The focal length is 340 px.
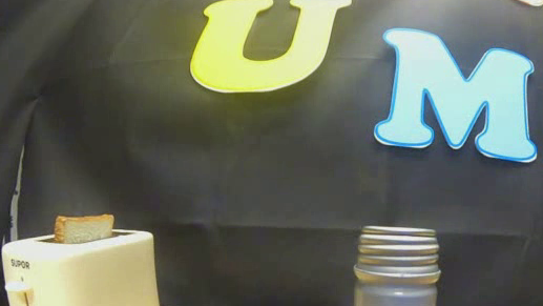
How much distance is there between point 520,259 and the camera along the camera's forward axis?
0.46 m

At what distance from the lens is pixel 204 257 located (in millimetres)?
550

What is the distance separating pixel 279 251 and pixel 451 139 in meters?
0.36

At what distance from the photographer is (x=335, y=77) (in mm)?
609

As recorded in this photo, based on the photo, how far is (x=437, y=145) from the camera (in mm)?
543

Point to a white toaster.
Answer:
[82,305]

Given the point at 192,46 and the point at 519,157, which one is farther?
the point at 192,46

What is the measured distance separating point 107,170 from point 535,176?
2.662ft

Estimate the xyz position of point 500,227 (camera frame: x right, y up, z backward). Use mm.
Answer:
(388, -131, -481)

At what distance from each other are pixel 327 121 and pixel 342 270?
285 millimetres

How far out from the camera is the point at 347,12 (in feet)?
2.17

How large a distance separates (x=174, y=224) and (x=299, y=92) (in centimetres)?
33.2

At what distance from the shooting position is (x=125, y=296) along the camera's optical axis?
336 millimetres

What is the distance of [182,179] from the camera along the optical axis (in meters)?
0.59

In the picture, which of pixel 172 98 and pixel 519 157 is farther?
pixel 172 98

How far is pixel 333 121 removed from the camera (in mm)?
582

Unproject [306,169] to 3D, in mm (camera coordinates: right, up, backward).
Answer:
(56, -32, -562)
